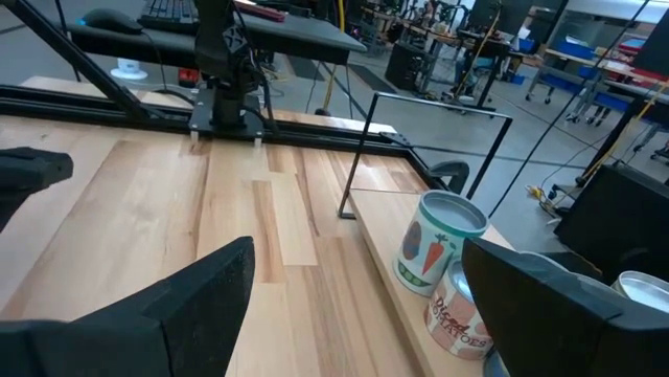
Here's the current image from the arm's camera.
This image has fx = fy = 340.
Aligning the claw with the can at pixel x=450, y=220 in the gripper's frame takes 10 cm to the right and 8 cm down.
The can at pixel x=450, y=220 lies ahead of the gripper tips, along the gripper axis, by 18 cm.
